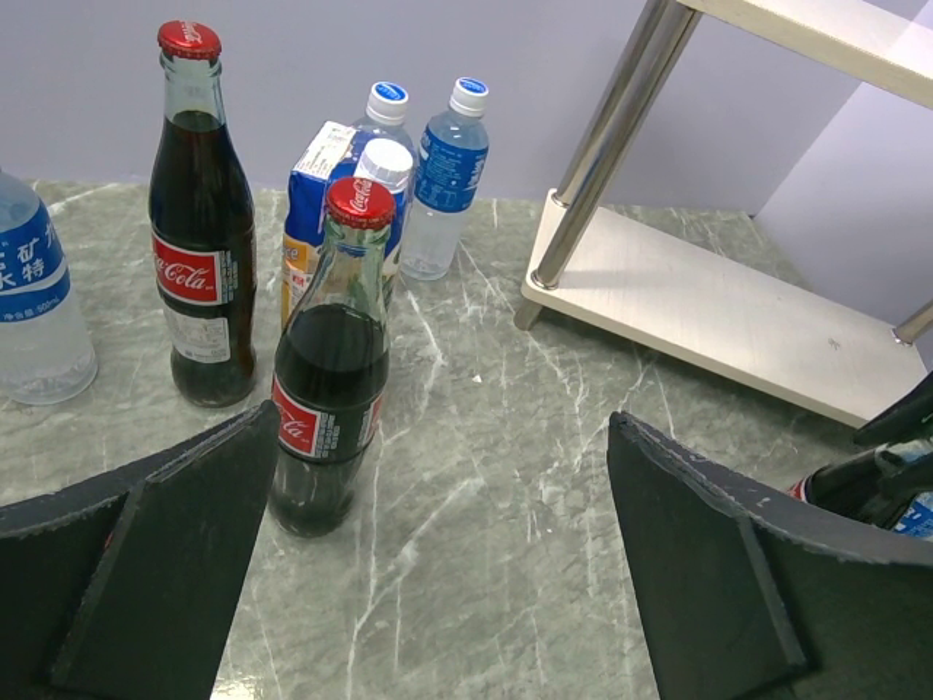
If this photo were rotated 90 degrees clockwise, would the red cap at (185,40) end up nearer the top or bottom?
Answer: top
Starting a slow upward pan at the bottom of the picture, which would a viewer see before the other: the Coca-Cola bottle at (198,190) or the red cap at (185,40)?
Answer: the Coca-Cola bottle
